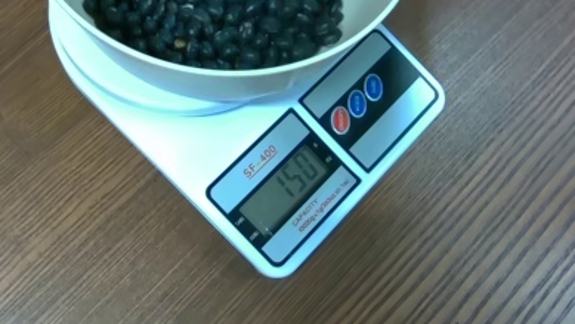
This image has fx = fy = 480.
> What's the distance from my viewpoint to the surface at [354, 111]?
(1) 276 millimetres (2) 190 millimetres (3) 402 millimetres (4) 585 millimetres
(1)
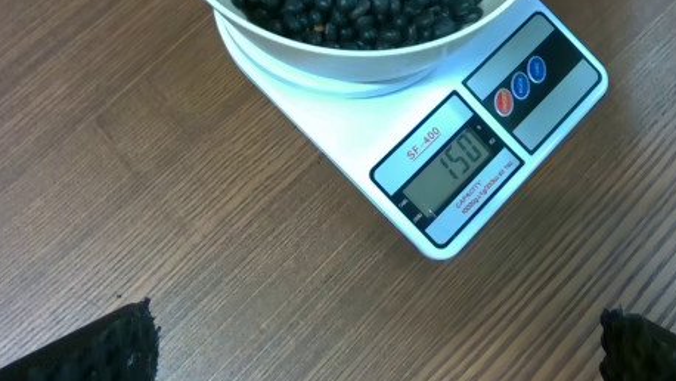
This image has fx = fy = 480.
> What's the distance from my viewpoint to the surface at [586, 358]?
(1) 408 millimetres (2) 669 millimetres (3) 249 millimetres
(3)
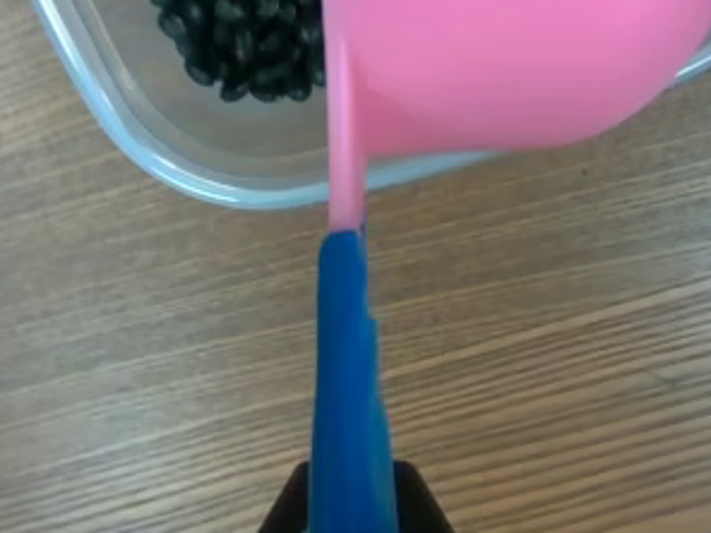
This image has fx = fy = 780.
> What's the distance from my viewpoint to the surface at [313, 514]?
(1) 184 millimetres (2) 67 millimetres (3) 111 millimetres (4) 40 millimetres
(2)
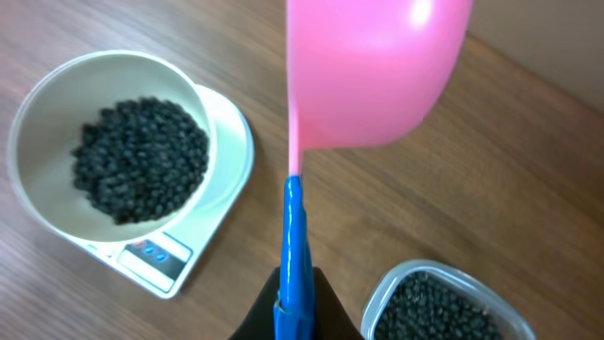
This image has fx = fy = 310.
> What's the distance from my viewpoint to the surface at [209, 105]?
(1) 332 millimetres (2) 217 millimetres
(1)
